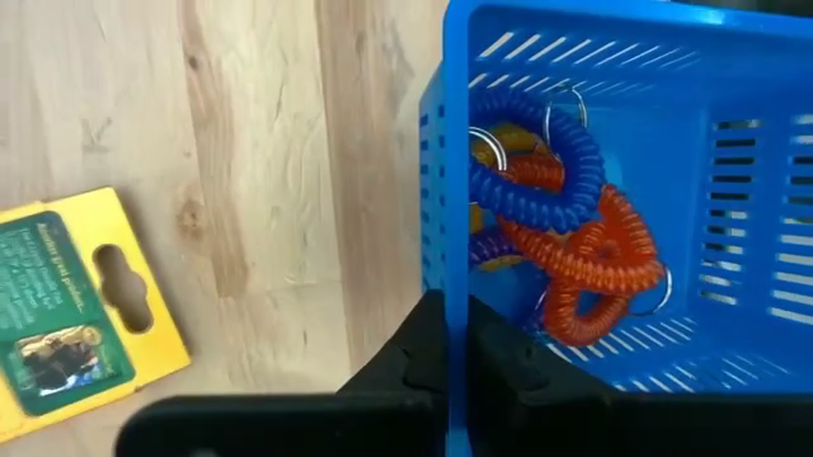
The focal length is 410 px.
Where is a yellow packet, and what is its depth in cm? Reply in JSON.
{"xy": [70, 311], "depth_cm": 13.4}
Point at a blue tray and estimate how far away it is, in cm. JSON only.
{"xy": [446, 191], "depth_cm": 8.3}
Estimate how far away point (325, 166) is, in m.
0.16
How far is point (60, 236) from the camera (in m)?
0.13
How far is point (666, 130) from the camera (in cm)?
18.9
